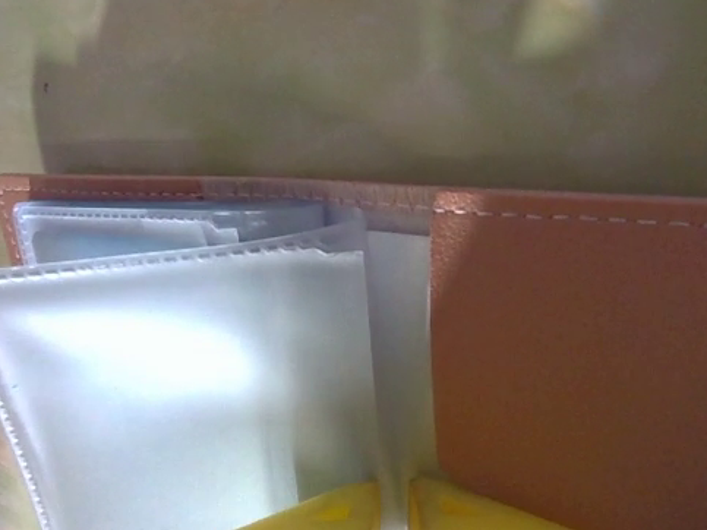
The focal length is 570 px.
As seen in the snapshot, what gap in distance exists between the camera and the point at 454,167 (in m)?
0.076

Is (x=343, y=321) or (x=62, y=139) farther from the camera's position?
(x=62, y=139)

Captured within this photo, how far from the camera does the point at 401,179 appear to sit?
0.081m

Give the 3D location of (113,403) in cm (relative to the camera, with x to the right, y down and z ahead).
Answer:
(-4.4, 2.6, 10.7)

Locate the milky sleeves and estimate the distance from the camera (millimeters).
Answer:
[176, 372], 98 millimeters

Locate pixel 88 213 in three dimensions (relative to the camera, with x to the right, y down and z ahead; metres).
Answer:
(-0.044, -0.009, 0.098)

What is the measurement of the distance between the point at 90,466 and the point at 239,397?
0.140 ft

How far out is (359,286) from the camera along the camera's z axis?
0.272ft

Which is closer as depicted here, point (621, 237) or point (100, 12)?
point (621, 237)

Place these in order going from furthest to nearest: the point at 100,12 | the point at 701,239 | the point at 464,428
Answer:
the point at 100,12, the point at 464,428, the point at 701,239

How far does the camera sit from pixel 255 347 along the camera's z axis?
0.091 meters

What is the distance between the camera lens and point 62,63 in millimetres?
115

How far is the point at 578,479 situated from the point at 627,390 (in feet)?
0.051

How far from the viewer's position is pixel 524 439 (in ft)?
0.255

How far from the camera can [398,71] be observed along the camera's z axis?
0.252 ft

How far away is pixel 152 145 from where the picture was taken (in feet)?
0.350

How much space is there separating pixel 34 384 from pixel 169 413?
29mm

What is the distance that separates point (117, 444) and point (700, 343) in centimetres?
10.1
